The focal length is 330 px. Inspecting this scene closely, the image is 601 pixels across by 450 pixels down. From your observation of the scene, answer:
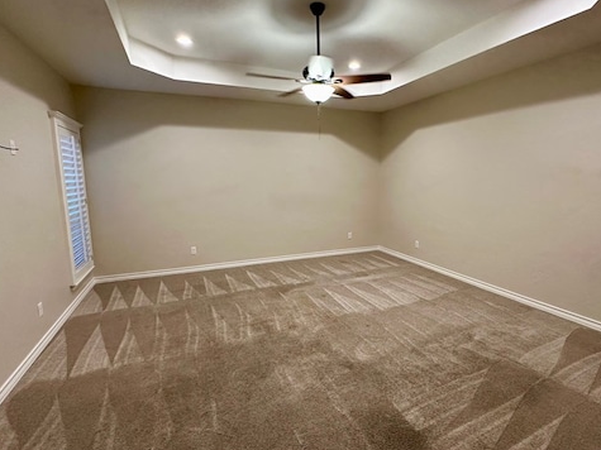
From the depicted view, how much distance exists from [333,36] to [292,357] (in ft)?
10.4

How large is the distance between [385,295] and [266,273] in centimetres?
186

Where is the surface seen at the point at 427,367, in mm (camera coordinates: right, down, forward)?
(984, 1091, 2496)

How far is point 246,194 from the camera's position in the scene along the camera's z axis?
5.41 metres

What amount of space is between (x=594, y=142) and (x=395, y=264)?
10.0ft

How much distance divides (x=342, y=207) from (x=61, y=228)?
4054 mm

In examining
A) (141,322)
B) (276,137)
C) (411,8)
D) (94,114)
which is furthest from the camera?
(276,137)

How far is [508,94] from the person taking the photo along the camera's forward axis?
3631mm

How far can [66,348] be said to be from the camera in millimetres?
3062

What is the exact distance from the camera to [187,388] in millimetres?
2409

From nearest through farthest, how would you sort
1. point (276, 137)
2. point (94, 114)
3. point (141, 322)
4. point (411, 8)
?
point (411, 8) < point (141, 322) < point (94, 114) < point (276, 137)

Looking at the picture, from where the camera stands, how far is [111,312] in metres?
3.77

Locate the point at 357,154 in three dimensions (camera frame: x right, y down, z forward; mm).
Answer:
(1075, -1301, 6029)

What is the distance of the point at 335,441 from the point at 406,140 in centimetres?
469

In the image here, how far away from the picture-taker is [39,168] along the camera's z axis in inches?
129

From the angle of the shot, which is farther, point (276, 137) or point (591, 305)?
point (276, 137)

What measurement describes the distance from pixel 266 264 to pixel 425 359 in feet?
11.0

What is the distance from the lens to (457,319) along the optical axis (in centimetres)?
326

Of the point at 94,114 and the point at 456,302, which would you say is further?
the point at 94,114

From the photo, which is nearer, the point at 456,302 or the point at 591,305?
the point at 591,305

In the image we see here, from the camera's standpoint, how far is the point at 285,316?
3.50m

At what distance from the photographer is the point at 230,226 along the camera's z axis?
5.39 m

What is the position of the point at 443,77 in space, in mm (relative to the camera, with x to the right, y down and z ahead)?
(1754, -1799, 3888)
